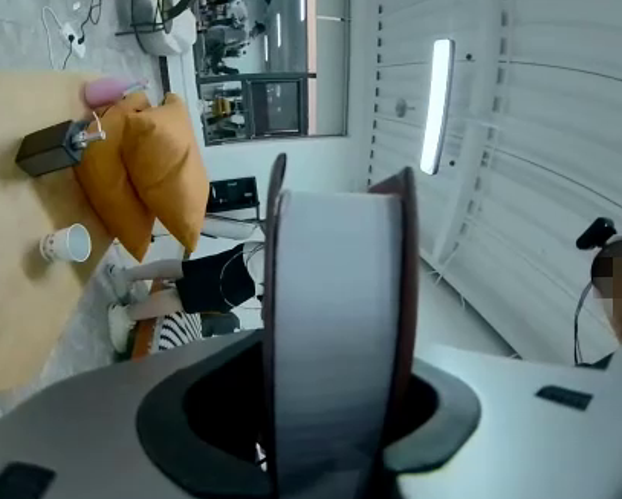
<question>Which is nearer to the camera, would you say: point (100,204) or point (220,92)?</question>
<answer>point (100,204)</answer>
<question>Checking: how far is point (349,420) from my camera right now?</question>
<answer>around 0.08 meters</answer>
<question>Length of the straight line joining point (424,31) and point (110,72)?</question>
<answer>around 2.94 meters</answer>
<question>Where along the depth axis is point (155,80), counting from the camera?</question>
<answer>around 1.77 meters</answer>
